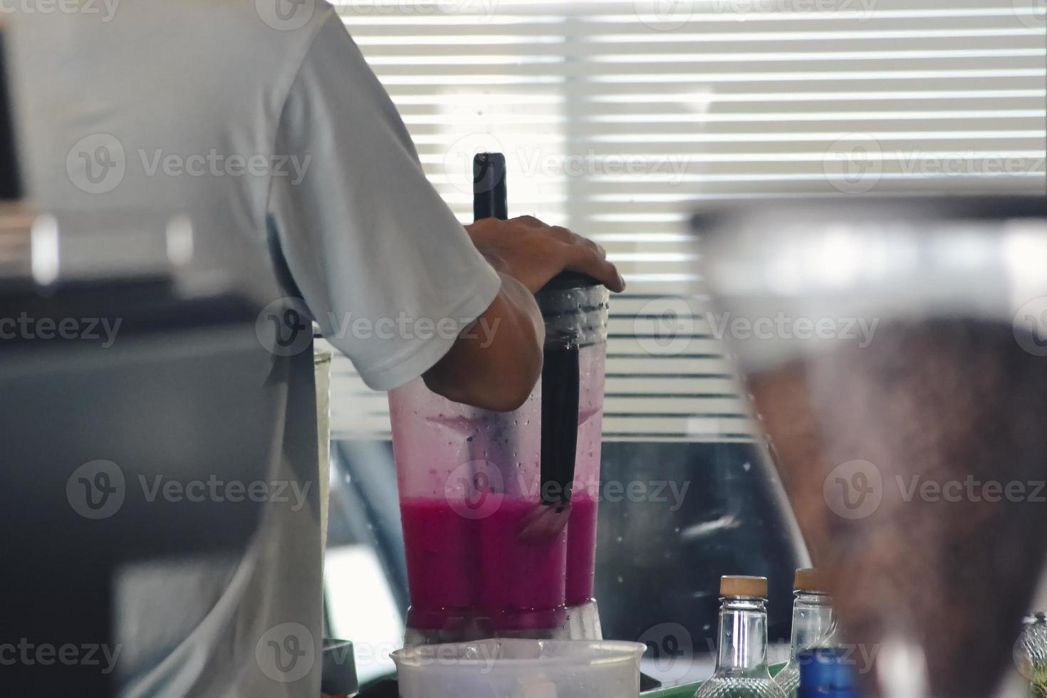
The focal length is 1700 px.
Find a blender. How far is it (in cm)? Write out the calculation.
Location: (507, 479)
Edge pixels: (486, 634), (503, 157)
Apparent span = √((503 - 486)² + (634 - 157)²) = 477 px
Actual span ≈ 40.7 cm
Depth = focal length × actual span / apparent span = 1700 × 40.7 / 477 = 145.1 cm
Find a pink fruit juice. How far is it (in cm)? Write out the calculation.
Location: (481, 564)
Edge pixels: (404, 541), (590, 577)
Apparent span = √((590 - 404)² + (577 - 541)²) = 189 px
Actual span ≈ 16.1 cm
Depth = focal length × actual span / apparent span = 1700 × 16.1 / 189 = 144.8 cm
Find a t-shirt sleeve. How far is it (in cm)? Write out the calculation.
Location: (370, 222)
Edge pixels: (310, 49), (420, 372)
Apparent span = √((420 - 310)² + (372 - 49)²) = 341 px
Actual span ≈ 24.1 cm
Depth = focal length × actual span / apparent span = 1700 × 24.1 / 341 = 120.1 cm
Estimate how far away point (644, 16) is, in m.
1.948
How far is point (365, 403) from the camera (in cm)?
198.7
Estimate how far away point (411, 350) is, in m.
1.210
